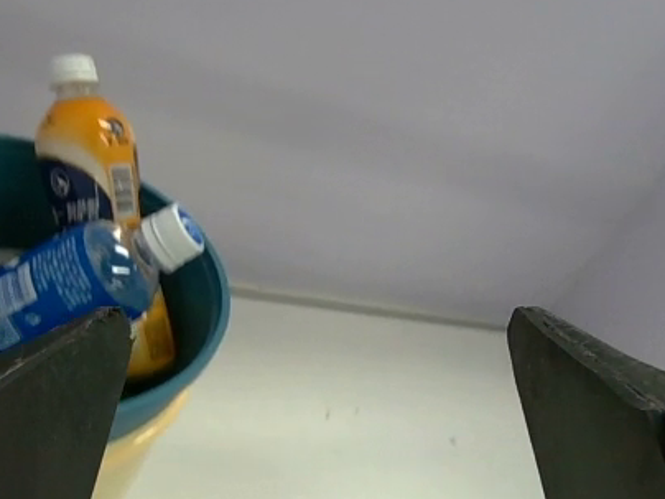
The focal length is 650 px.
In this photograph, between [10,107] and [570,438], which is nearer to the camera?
[570,438]

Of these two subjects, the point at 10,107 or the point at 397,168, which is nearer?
the point at 10,107

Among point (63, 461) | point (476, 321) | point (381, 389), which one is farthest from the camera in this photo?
point (476, 321)

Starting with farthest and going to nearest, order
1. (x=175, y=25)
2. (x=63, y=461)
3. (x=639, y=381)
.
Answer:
(x=175, y=25) → (x=63, y=461) → (x=639, y=381)

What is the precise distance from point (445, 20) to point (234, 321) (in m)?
0.45

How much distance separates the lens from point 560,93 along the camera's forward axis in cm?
85.3

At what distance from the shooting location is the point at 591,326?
1.08m

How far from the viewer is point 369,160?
842 mm

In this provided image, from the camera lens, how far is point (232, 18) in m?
0.68

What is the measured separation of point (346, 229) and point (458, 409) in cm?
29.2

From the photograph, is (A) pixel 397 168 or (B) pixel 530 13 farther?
(A) pixel 397 168

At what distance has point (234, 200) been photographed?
82.4cm

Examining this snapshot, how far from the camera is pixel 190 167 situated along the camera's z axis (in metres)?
0.78

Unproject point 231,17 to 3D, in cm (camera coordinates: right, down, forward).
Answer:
(-10.6, -24.4, 67.5)

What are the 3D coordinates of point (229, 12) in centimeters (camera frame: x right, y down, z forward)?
(-10.7, -24.8, 67.2)

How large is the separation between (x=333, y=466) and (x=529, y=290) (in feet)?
1.81

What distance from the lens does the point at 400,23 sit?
0.73 m

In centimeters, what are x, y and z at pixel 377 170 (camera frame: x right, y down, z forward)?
(6.0, -10.5, 85.5)

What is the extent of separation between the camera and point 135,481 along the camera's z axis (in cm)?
59.7

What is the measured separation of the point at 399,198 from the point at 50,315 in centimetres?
63.0

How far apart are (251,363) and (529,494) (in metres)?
0.39

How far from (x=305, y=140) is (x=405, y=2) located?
0.20 m

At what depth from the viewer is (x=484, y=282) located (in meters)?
1.06
